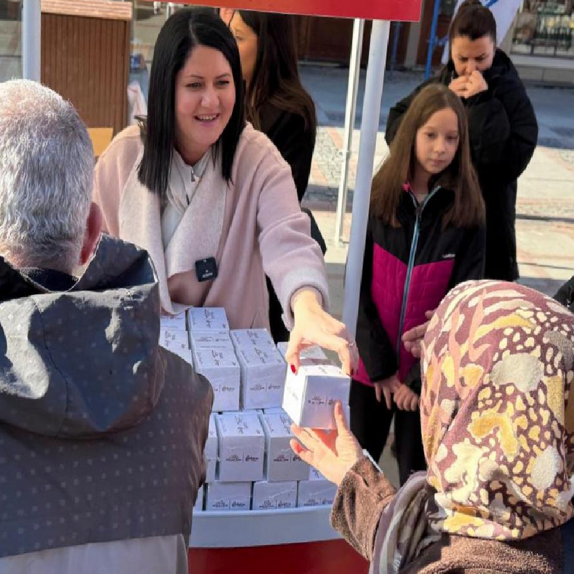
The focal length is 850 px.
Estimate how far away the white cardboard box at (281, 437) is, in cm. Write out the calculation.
Opposite edges: (281, 410), (287, 481)
Actual size ≈ 15.8 cm
Size in pixels = √((287 - 281)² + (481 - 410)²) = 71 px
Distance from the camera = focal length · actual size / size in pixels = 850 · 15.8 / 71 = 189.2 cm
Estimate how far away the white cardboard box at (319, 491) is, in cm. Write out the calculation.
Opposite edges: (297, 492), (335, 492)
Actual size ≈ 8.8 cm
Size in pixels = 335 - 297 = 38 px
Distance from the camera = focal length · actual size / size in pixels = 850 · 8.8 / 38 = 196.8 cm
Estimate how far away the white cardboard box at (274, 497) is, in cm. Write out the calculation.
Opposite edges: (252, 495), (297, 496)
Actual size ≈ 10.1 cm
Size in pixels = √((297 - 252)² + (496 - 495)²) = 45 px
Distance from the camera = focal length · actual size / size in pixels = 850 · 10.1 / 45 = 190.8 cm
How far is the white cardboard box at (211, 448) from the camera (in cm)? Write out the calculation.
Opposite edges: (211, 414), (211, 482)
Actual size ≈ 14.7 cm
Size in pixels = 482 - 414 = 68 px
Distance from the camera = focal length · actual size / size in pixels = 850 · 14.7 / 68 = 183.8 cm
